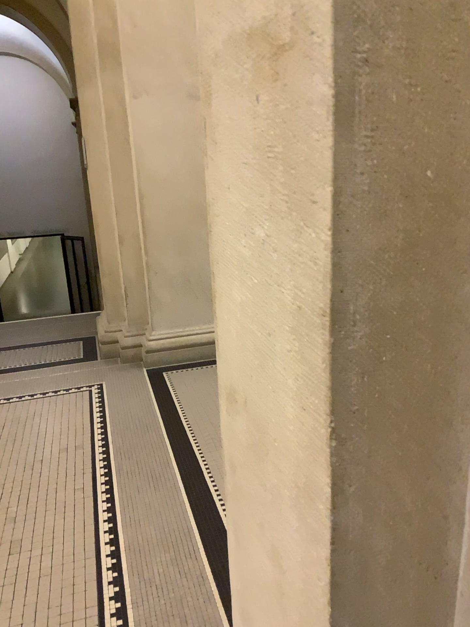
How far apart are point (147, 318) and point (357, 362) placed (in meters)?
3.85

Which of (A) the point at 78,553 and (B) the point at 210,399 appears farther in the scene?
(B) the point at 210,399

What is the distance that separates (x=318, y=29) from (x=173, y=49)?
3.68 meters

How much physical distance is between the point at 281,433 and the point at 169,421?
269 cm

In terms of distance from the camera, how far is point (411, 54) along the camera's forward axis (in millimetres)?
483

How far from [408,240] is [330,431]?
0.71ft

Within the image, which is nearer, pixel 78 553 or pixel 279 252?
pixel 279 252

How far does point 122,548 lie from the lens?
7.28 ft

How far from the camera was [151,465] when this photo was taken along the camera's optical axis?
283 centimetres

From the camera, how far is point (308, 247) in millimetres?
546

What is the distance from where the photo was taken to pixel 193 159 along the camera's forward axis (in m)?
3.96

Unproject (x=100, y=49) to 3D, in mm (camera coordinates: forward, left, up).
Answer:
(3879, 995, 1918)

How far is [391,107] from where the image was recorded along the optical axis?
0.49m

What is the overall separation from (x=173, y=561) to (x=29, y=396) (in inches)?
83.4

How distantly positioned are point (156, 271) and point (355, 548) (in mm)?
3697

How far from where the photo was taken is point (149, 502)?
2.51 meters

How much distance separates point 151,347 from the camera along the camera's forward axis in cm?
437

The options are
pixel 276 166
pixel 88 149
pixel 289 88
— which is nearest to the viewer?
pixel 289 88

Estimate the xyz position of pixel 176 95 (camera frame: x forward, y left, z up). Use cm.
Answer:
(387, 43, 157)

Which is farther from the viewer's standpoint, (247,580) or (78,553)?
(78,553)

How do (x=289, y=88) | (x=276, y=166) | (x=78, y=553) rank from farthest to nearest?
(x=78, y=553) → (x=276, y=166) → (x=289, y=88)

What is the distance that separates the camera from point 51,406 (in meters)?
3.62

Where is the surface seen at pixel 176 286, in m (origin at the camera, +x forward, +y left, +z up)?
(4.21, 0.47, 0.16)
